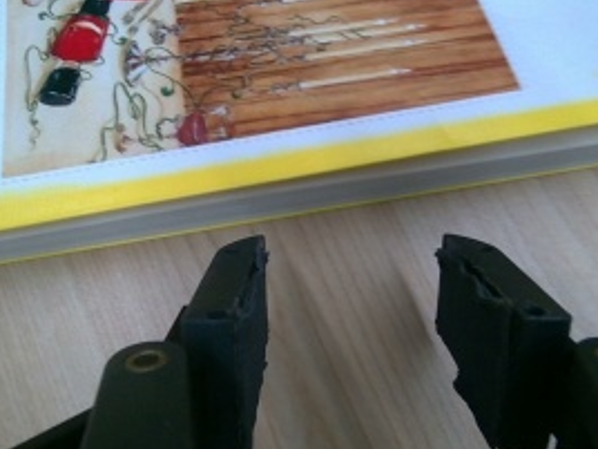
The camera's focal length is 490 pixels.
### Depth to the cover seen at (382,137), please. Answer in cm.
11 centimetres

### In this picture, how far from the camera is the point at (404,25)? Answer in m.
0.12 metres

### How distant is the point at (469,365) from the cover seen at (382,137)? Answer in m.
0.06 metres

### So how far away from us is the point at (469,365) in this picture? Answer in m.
0.08 metres

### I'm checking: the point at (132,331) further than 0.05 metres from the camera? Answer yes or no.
yes

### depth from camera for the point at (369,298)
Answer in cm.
12 centimetres

